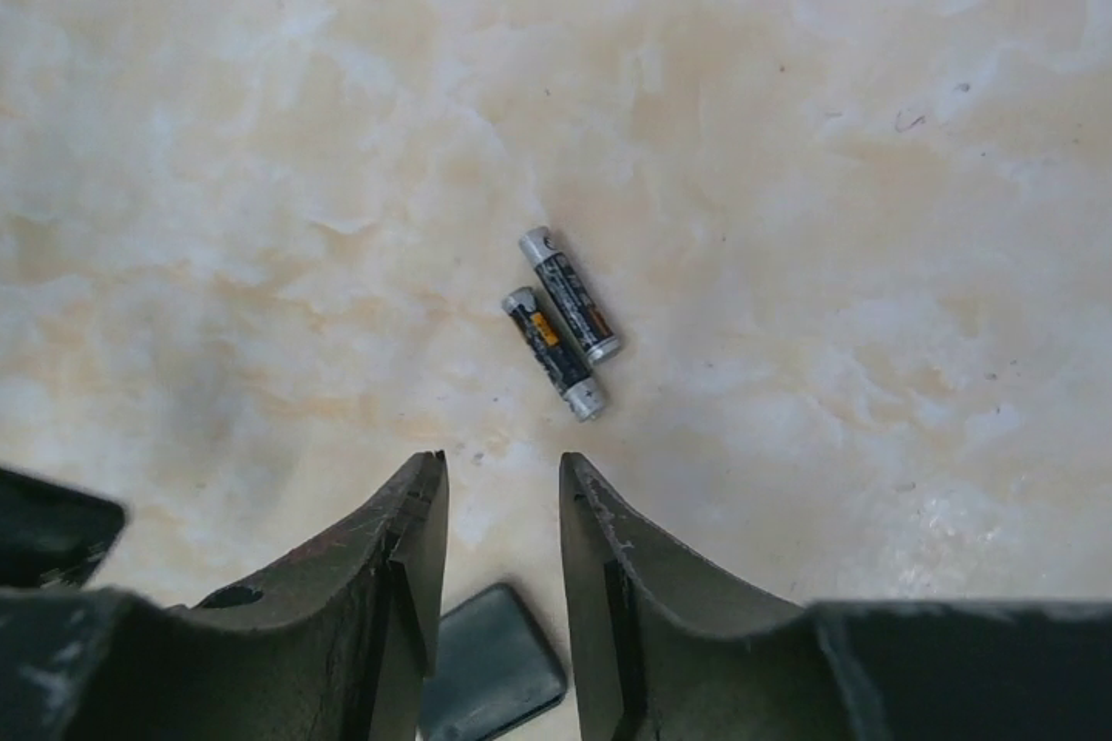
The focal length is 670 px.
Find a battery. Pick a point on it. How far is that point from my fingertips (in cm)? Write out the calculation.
Where the fingertips would meet: at (498, 467), depth ≈ 14.9 cm
Battery: at (558, 358), depth ≈ 19.0 cm
Ahead = object depth − fingertip depth = 19.0 − 14.9 = 4.1 cm
Right of the fingertips ≈ 1.6 cm
Down from the fingertips ≈ -2.5 cm
Total distance = √(ahead² + right² + down²) = √(4.1² + 1.6² + (-2.5)²) = 5.1 cm
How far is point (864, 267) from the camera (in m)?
0.170
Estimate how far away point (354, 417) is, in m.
0.222
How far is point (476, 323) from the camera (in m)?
0.207
